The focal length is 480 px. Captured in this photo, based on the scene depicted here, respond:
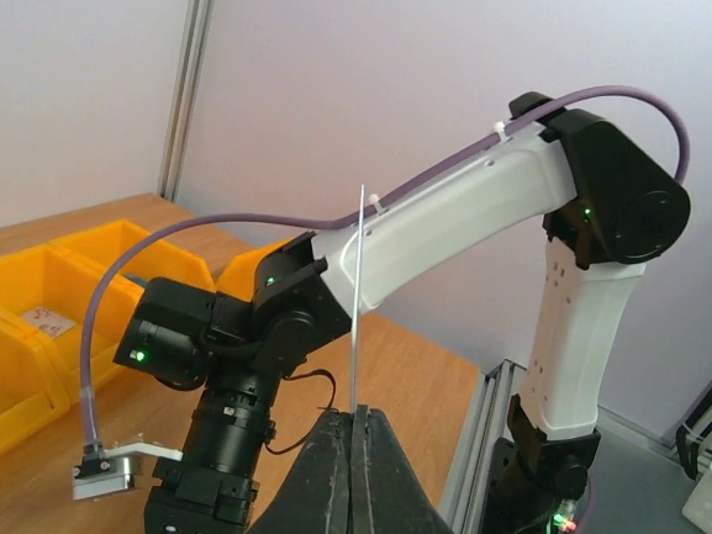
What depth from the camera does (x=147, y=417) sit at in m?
0.493

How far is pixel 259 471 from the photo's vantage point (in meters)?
0.484

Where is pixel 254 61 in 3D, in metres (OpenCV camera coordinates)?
(-0.174, -0.354, 0.821)

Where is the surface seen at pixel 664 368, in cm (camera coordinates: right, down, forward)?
(46.4, 15.2, 72.9)

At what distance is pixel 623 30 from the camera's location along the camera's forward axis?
0.621m

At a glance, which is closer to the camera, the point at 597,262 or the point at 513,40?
the point at 597,262

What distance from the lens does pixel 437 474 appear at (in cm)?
55.6

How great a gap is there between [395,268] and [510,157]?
105 millimetres

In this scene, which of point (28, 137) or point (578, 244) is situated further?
point (28, 137)

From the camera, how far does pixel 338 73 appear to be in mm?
778

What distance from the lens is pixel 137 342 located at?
1.096ft

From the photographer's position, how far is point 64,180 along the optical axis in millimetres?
749

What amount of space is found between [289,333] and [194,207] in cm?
70.7

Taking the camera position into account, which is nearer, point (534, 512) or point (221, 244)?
point (534, 512)

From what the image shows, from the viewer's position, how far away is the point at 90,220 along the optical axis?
0.780m

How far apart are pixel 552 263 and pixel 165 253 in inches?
19.06

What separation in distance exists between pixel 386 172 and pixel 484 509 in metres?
0.511
